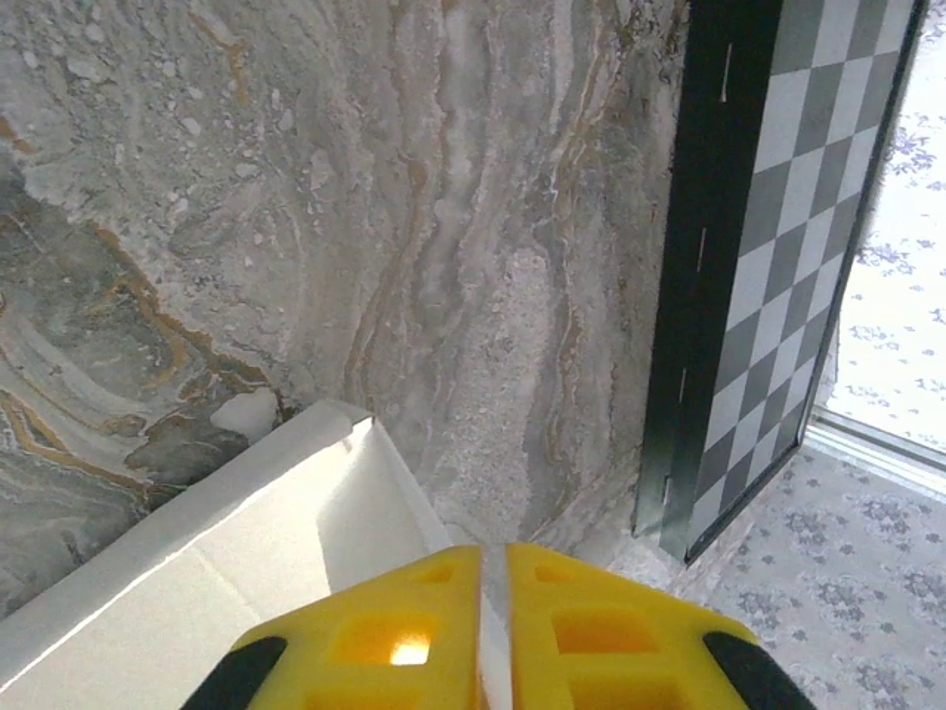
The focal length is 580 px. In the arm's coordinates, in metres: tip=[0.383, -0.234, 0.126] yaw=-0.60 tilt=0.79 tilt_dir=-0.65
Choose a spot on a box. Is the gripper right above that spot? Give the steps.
Box: pixel (220, 593)
Spot straight below the gripper: (215, 356)
Gap right in the picture ≈ -0.019 m
Gap up in the picture ≈ -0.071 m
Picture right, in the arm's axes = (cos(yaw), sin(yaw)) = (cos(-0.60), sin(-0.60)) = (0.825, -0.565)
Picture up, in the arm's axes = (-sin(yaw), cos(yaw)) = (0.565, 0.825)
Move = gap right × picture right + gap up × picture up = -0.019 × (0.825, -0.565) + (-0.071) × (0.565, 0.825) = (-0.056, -0.048) m
New position = tip + move = (0.383, -0.234) + (-0.056, -0.048) = (0.327, -0.282) m
Length of the move = √((-0.056)² + (-0.048)²) = 0.074 m
Lined up (within 0.02 m)? 0.074 ≥ 0.02, so no
